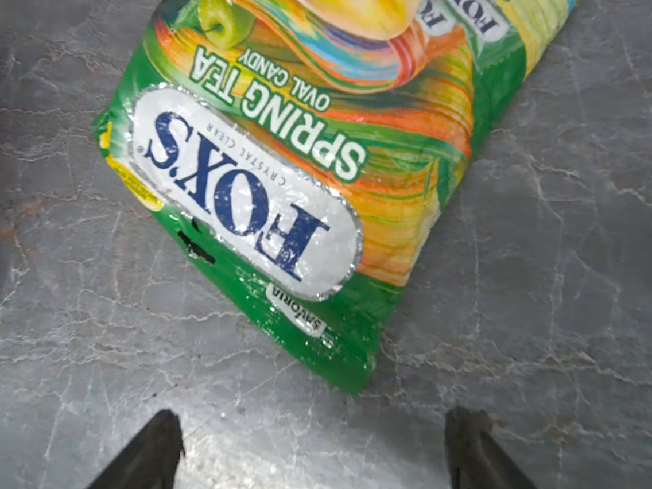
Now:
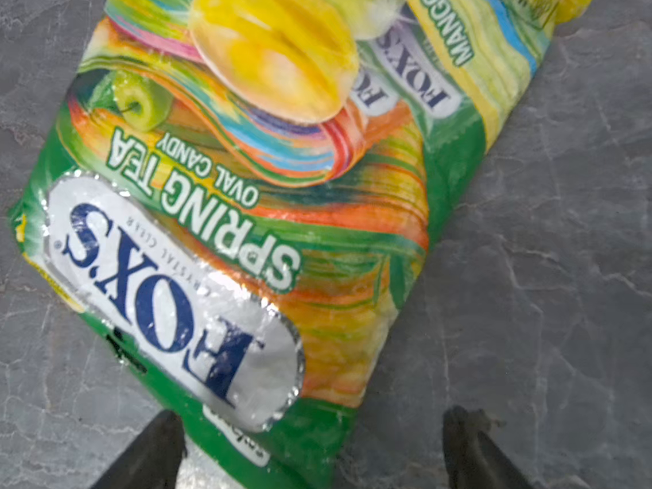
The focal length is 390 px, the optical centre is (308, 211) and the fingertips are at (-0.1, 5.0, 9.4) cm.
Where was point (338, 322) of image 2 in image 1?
[394, 211]
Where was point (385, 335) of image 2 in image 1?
[427, 232]
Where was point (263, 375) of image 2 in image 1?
[326, 253]
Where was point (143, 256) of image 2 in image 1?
[222, 155]
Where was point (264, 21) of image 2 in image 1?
out of view
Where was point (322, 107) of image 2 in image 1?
[391, 25]
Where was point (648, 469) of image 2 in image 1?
[644, 347]
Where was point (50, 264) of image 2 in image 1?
[134, 165]
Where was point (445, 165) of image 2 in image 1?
[490, 85]
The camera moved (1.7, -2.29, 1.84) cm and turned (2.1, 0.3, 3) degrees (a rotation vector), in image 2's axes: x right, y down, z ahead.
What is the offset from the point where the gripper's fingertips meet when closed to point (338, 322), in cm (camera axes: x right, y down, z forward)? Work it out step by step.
Match in image 1: (394, 211)
Lens distortion: small
Corrected for the turn = (394, 211) rotated by (-2.1, -0.3, -3) degrees = (392, 221)
Disparity in y = 221 - 322 = -101 px
Pixels from centre = 221 - 211 = 10 px
Depth = (focal length * move down - pixels from centre * move ahead) / disparity = (390 * (-2.29) - 10 * 1.84) / (-101) = (-893.1 - 18.4) / (-101) = -911.5 / (-101) = 9.0 cm
Right of the camera ~ 0.7 cm
Down from the camera ~ 2.4 cm
Offset = (right, down, depth) - fingertips = (0.7, 2.4, 9.0) - (-0.1, 5.0, 9.4) = (0.8, -2.6, -0.4) cm
Between the fingers? no
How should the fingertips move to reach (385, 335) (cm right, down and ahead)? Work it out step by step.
Match in image 1: (427, 232)
Lens distortion: small
Corrected for the turn = (427, 232) rotated by (-2.1, -0.3, -3) degrees = (426, 240)
Disparity in y = 240 - 335 = -95 px
Pixels from centre = 240 - 211 = 29 px
Depth = (focal length * move down - pixels from centre * move ahead) / disparity = (390 * (-2.29) - 29 * 1.84) / (-95) = (-893.1 - 53.36) / (-95) = -946.46 / (-95) = 10.0 cm
Right of the camera ~ 2.0 cm
Down from the camera ~ 3.0 cm
Offset = (right, down, depth) - fingertips = (2.0, 3.0, 10.0) - (-0.1, 5.0, 9.4) = (2.1, -2.0, 0.6) cm
Between the fingers? maybe
